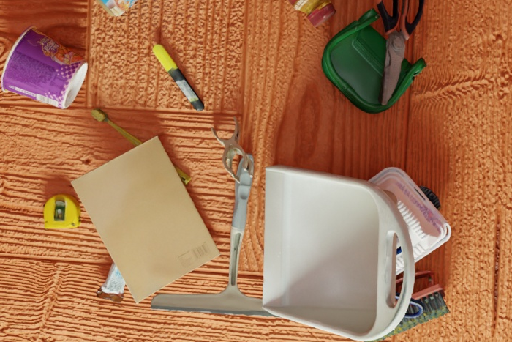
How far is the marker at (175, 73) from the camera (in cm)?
104.2
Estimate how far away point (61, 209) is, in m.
1.06
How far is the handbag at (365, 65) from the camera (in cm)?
97.4
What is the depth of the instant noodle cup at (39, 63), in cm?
102.6
